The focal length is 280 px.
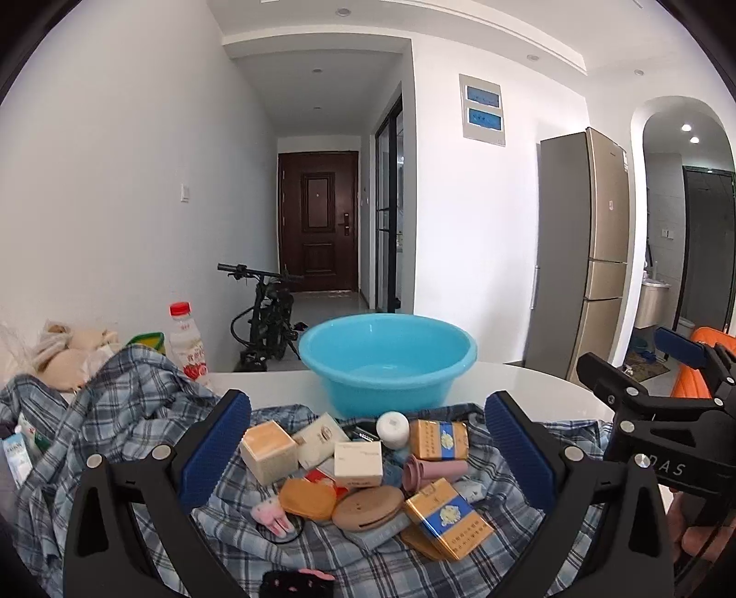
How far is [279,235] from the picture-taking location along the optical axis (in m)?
3.947

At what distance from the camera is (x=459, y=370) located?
365 millimetres

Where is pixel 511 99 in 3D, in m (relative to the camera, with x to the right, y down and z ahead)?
(0.897, -1.321, 1.228)

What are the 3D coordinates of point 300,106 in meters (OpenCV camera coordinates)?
(-0.738, -2.240, 2.447)

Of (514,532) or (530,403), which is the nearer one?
(514,532)

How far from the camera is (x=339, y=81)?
6.337 feet

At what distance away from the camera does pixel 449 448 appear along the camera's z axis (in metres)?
0.308

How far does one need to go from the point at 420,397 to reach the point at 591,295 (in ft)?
4.519

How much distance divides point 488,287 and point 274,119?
310.4cm

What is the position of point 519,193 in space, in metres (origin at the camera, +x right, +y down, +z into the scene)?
(0.911, -0.707, 1.424)

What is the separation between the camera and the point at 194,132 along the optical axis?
120.6 centimetres

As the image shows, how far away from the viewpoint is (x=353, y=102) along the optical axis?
2382mm

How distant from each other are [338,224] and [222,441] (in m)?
4.143

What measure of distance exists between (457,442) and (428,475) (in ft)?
0.240

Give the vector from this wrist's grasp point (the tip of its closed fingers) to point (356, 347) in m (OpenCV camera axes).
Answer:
(-0.024, 0.047, 0.484)

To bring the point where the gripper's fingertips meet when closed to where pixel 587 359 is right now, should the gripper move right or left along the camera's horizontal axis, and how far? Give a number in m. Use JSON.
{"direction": "right", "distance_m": 0.130}

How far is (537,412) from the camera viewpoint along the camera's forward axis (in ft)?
1.403

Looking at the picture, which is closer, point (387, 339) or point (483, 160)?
point (387, 339)

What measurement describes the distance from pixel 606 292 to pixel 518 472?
169.2cm

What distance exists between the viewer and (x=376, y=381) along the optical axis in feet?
1.141

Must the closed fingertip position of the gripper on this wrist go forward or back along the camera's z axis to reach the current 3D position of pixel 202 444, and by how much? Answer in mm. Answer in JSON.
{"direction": "back", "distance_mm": 63}

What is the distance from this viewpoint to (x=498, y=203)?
1.441 meters

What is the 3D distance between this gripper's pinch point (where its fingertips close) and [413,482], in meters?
0.217

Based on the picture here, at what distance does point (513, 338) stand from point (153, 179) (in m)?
2.285

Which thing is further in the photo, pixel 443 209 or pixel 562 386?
pixel 443 209

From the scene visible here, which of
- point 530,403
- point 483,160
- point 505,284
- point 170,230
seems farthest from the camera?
point 505,284

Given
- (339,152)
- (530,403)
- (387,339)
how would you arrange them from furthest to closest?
(339,152), (387,339), (530,403)
